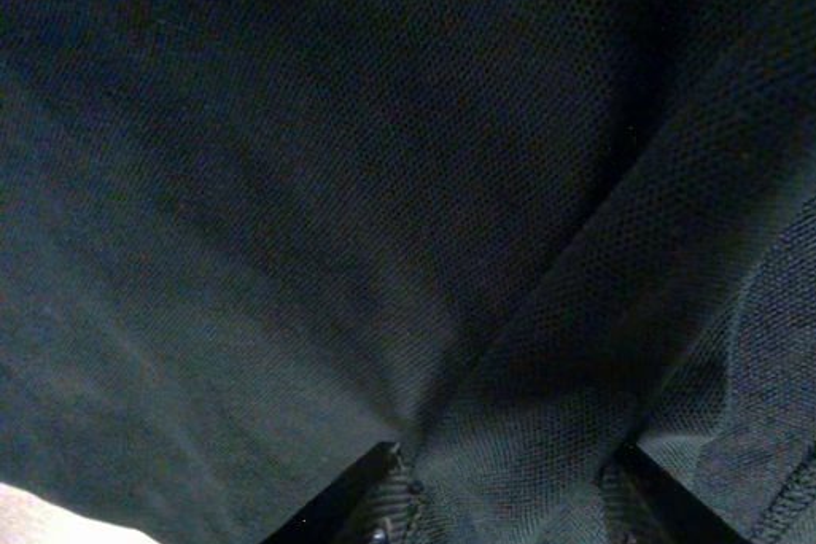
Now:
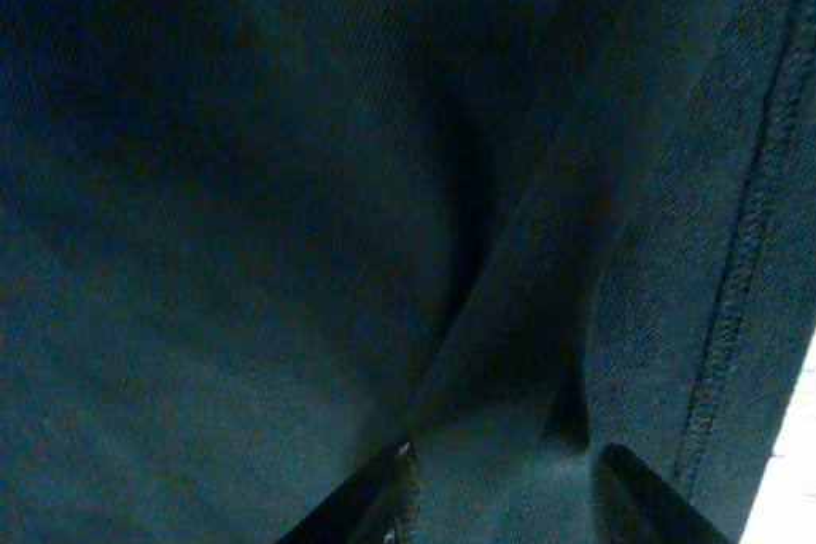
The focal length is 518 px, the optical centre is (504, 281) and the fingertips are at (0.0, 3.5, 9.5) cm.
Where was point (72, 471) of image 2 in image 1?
[83, 364]
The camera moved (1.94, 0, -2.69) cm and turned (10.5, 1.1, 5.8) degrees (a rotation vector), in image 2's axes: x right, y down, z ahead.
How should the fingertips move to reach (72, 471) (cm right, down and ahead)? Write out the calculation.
In image 1: (83, 364)
Lens distortion: small
Without the rotation = (83, 364) rotated by (-10.5, -1.1, -5.8) degrees = (58, 515)
Disparity in y = 515 - 471 = 44 px
Pixels from centre = 515 - 281 = 234 px
Depth = (focal length * move down - pixels from centre * move ahead) / disparity = (518 * 0 - 234 * (-2.69)) / 44 = (0 - (-629.46)) / 44 = 629.46 / 44 = 14.3 cm
Right of the camera ~ -12.1 cm
Down from the camera ~ 5.3 cm
Offset = (right, down, depth) - fingertips = (-12.1, 5.3, 14.3) - (0.0, 3.5, 9.5) = (-12.1, 1.8, 4.8) cm
Would closing now pinch that exact spot? no
